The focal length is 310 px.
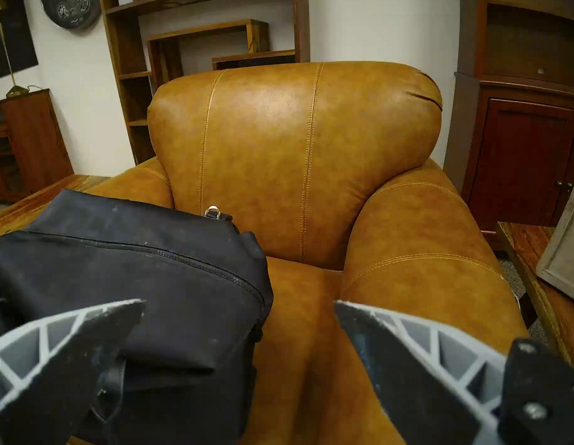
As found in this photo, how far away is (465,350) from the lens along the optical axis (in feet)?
0.242

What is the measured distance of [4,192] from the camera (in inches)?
90.42

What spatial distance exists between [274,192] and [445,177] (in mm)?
439

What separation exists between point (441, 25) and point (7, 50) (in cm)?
319.4

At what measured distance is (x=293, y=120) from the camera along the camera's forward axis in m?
0.734

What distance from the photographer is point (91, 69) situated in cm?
188.2

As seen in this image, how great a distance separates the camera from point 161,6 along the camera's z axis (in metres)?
1.469

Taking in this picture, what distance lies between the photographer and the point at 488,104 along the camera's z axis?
1.188 metres

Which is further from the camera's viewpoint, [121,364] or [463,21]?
[463,21]

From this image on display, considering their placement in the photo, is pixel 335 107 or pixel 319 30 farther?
pixel 319 30

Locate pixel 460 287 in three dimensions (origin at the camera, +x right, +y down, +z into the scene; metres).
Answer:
(0.234, 0.086, 0.414)

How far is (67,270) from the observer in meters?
0.300

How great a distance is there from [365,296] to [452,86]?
1507 mm

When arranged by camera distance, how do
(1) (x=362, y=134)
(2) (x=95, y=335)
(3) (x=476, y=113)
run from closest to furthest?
(2) (x=95, y=335)
(1) (x=362, y=134)
(3) (x=476, y=113)

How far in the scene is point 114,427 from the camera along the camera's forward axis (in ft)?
0.757

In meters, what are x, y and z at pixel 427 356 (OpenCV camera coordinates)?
(0.035, 0.032, 0.074)

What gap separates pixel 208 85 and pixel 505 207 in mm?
1355

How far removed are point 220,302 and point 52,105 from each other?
2.811 metres

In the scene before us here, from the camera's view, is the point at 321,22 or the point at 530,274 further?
the point at 321,22

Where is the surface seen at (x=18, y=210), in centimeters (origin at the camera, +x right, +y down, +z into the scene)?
(-118.2, -5.4, 112.4)

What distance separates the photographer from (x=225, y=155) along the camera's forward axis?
77.9 cm

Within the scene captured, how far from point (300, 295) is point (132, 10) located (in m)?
1.784

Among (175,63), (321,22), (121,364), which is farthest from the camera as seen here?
(175,63)
